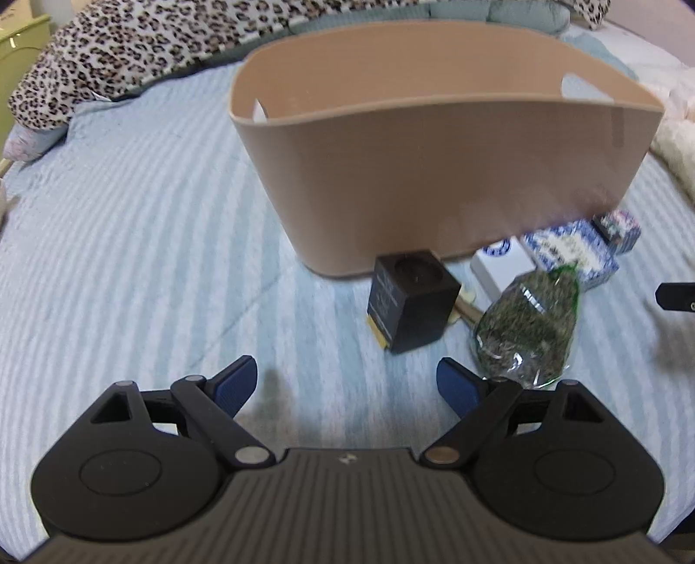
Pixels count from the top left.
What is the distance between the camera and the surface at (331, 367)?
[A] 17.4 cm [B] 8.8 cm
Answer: A
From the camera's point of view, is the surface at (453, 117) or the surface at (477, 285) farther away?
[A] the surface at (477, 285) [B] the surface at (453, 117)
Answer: A
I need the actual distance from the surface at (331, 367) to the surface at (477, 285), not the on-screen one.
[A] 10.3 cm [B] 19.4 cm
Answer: A
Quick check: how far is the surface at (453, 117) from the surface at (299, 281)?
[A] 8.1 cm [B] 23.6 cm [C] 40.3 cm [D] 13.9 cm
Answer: D
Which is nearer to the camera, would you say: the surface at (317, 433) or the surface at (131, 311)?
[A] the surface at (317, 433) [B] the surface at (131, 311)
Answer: A
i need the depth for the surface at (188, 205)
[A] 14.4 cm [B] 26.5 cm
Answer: B
